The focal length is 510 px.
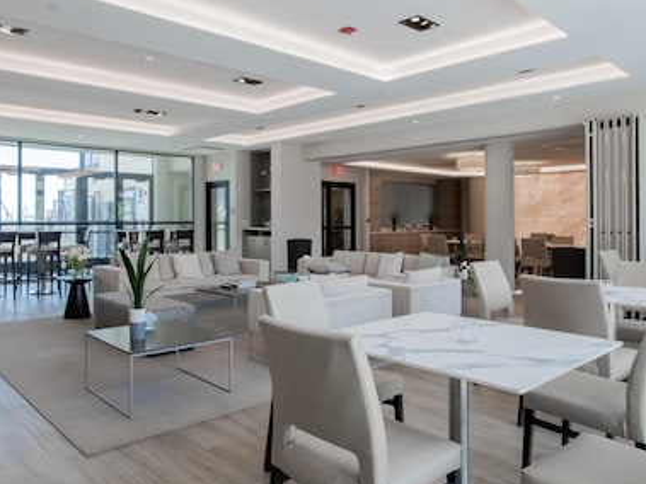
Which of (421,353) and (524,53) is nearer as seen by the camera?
(421,353)

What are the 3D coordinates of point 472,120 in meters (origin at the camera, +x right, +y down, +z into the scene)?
(2.26, -1.89, 8.08)

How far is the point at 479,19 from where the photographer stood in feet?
15.0

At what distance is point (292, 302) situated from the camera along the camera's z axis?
2734 mm

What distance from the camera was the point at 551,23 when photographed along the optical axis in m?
4.18

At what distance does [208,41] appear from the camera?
4359mm

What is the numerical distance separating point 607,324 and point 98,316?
489 cm

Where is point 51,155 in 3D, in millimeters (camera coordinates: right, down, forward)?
(-5575, -1766, 9936)

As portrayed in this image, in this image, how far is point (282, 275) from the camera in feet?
22.7

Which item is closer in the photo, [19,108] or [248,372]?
[248,372]

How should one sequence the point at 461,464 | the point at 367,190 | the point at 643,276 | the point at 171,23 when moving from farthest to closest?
the point at 367,190, the point at 643,276, the point at 171,23, the point at 461,464

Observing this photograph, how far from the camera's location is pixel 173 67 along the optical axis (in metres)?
5.70

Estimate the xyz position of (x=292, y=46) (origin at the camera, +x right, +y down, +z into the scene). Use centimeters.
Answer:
(-32, -193, 497)

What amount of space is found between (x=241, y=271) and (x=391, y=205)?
7552mm

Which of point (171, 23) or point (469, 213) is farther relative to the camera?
point (469, 213)

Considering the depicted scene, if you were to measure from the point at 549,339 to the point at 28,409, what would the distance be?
3.31 meters

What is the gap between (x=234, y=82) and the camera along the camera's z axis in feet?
21.4

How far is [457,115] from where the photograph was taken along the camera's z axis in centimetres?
776

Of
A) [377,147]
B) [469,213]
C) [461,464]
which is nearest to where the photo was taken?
[461,464]

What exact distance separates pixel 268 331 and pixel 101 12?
3125mm

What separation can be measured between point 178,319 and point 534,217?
37.7 ft

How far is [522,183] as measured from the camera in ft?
46.4

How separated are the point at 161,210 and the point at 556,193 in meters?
9.88
